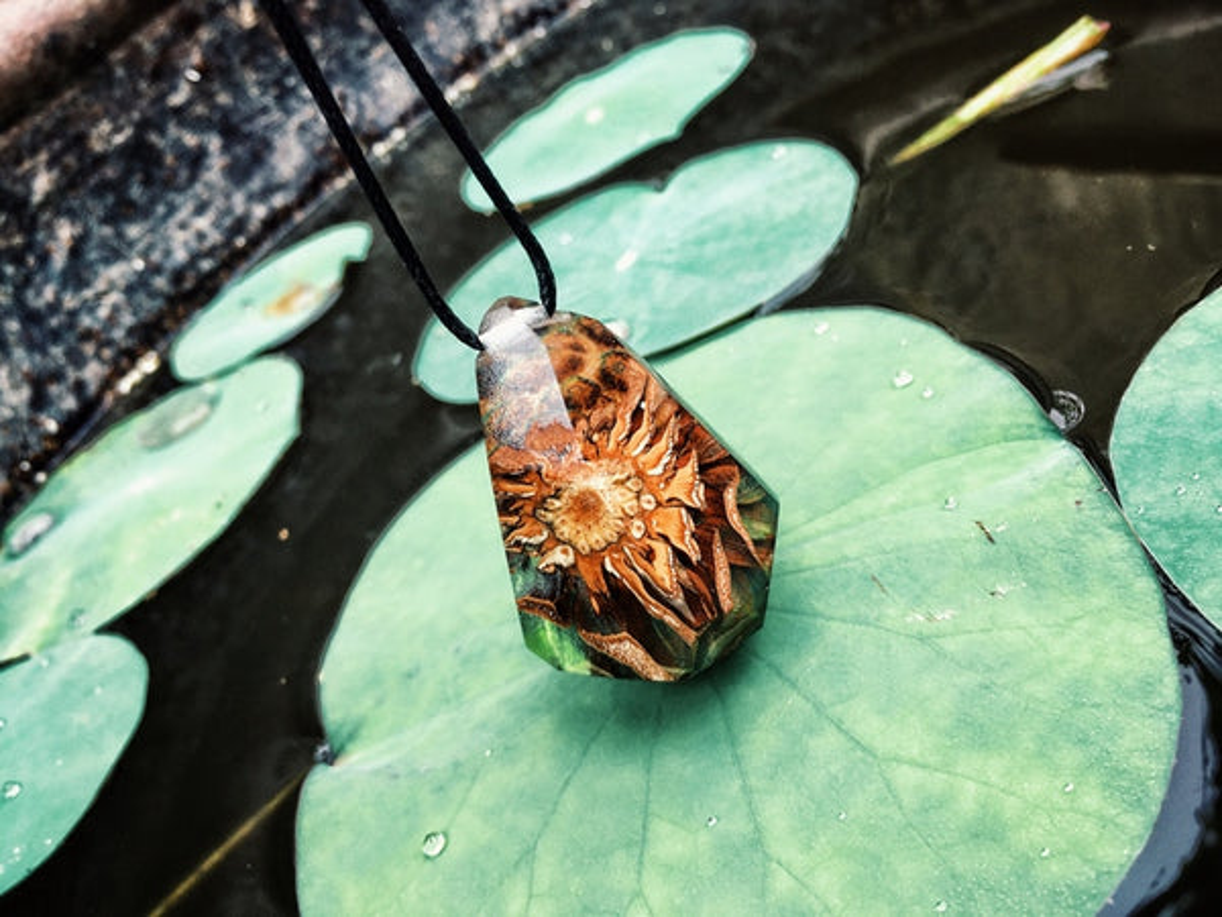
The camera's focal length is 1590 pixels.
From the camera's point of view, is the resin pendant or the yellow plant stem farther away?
Between the yellow plant stem and the resin pendant, the more distant from the lens is the yellow plant stem.

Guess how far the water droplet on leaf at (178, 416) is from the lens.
The distance from the camera to the water droplet on leaf at (178, 416) comes out to 230 mm.

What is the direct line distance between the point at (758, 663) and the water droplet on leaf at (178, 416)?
The straight-line distance between the point at (758, 663) and the water droplet on leaf at (178, 416) is 108 mm.

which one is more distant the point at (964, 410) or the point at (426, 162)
Given the point at (964, 410) and the point at (426, 162), the farther one from the lens is the point at (426, 162).

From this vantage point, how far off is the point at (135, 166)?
From the viewpoint of this photo, the point at (135, 166) is 244 mm away.

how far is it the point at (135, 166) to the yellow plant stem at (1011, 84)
The direct distance between the point at (135, 166) and the yellow plant stem at (1011, 84) works out to 130 mm.

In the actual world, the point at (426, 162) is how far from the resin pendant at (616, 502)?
Straight-line distance, the point at (426, 162) to the resin pendant at (616, 502): 125 mm.

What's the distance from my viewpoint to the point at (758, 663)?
The scene depth at the point at (758, 663) is 159 mm.

